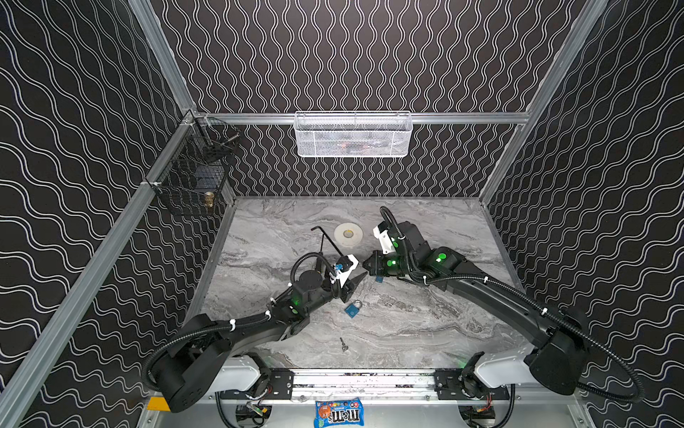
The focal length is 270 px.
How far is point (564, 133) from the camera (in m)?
0.807
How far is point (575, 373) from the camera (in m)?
0.406
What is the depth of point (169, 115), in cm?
84.1
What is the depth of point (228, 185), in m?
1.188
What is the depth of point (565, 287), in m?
0.793
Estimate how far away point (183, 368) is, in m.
0.435
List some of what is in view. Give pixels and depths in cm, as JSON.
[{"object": "white tape roll", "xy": [348, 235], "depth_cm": 108.8}, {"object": "aluminium base rail", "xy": [309, 385], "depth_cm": 77.0}, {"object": "black wire basket", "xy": [192, 181], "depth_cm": 95.2}, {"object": "large blue padlock", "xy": [353, 309], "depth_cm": 88.9}, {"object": "black hex key", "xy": [318, 227], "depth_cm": 111.7}, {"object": "brass padlock in basket", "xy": [208, 195], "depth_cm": 82.3}]
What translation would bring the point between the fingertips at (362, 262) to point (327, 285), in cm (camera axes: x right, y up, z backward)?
-9.9, -5.1, 7.5
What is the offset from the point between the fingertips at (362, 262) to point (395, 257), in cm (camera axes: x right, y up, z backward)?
7.2, 2.9, 12.1
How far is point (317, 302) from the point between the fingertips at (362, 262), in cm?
17.9
